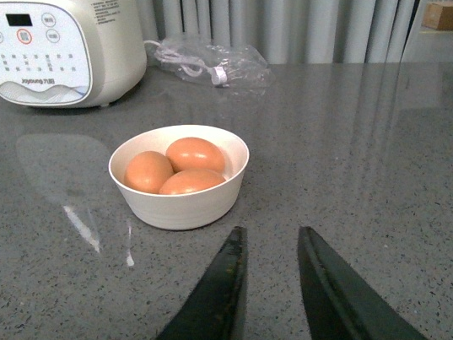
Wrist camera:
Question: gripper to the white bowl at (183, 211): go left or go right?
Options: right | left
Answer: left

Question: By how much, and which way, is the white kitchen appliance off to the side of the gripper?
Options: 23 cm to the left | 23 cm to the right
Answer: 23 cm to the left

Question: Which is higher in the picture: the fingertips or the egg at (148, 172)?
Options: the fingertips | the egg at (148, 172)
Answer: the egg at (148, 172)

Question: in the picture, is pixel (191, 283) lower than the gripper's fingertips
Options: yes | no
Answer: yes

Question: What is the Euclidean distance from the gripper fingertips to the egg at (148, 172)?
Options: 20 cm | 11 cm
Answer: 20 cm

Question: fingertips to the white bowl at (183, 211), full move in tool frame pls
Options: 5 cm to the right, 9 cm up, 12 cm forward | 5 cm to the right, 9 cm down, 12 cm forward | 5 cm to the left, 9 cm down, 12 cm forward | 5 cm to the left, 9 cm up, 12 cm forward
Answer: 5 cm to the left, 9 cm down, 12 cm forward

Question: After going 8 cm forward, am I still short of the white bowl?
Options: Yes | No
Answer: Yes

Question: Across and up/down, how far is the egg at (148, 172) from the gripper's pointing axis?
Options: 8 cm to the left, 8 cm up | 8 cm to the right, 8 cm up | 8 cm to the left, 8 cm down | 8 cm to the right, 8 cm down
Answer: 8 cm to the left, 8 cm down

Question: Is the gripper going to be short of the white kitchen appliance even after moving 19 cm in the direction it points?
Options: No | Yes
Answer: Yes

